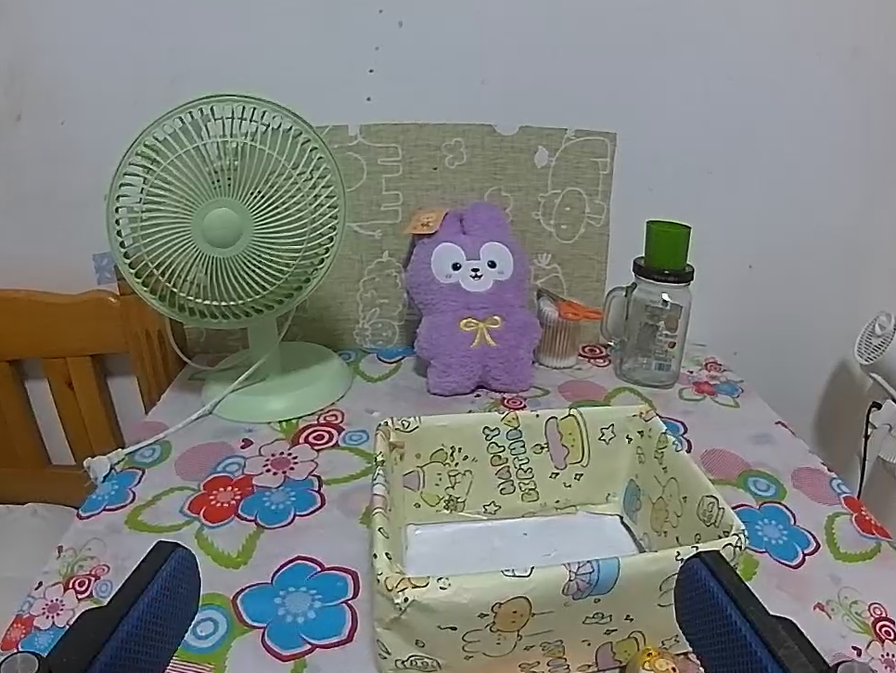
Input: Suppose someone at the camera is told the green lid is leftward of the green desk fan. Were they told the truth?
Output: no
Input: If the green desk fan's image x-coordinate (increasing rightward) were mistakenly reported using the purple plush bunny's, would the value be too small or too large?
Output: too large
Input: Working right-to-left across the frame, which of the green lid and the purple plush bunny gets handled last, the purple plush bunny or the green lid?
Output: the purple plush bunny
